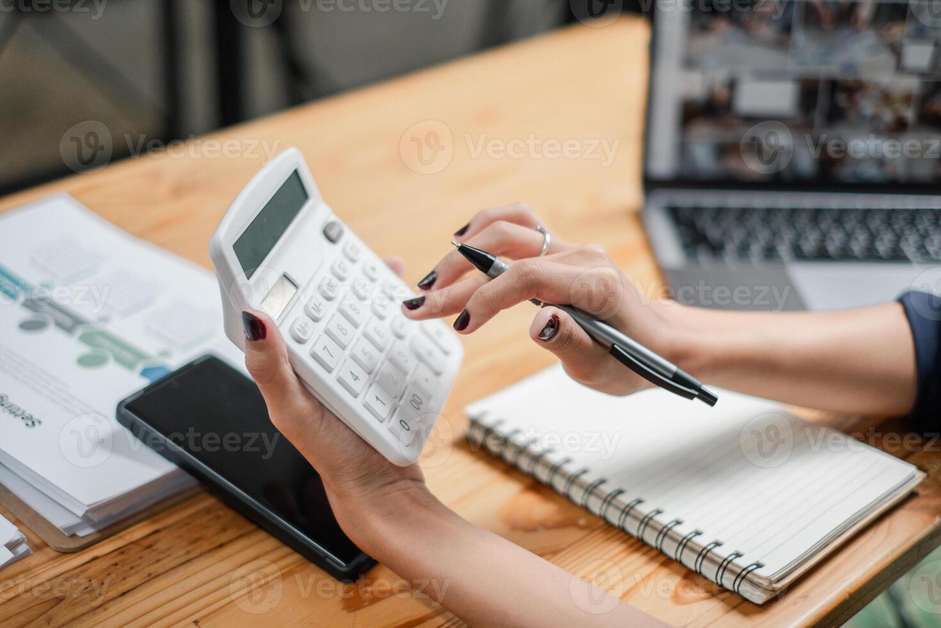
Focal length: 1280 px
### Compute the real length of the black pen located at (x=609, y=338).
0.135 m

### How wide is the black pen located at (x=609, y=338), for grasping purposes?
0.009 m

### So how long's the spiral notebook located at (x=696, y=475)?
0.196 m

